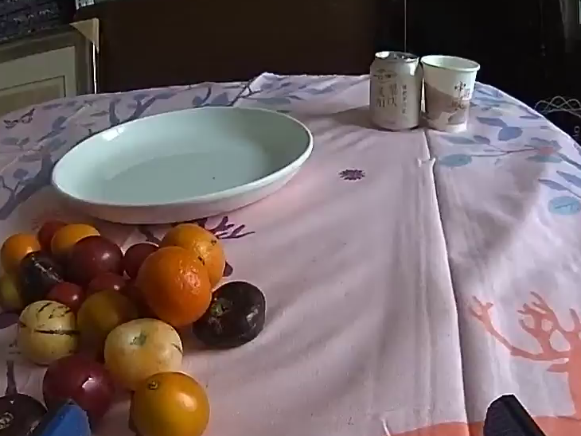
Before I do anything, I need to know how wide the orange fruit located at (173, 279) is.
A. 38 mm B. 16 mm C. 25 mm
A
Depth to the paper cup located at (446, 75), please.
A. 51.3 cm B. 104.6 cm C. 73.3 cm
A
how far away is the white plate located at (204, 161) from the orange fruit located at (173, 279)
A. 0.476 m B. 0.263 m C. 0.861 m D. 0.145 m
B
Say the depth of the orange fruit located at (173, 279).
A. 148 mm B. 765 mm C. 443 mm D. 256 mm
D
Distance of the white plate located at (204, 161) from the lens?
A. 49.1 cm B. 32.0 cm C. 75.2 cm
A
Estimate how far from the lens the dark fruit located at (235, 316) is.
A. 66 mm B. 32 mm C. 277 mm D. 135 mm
C
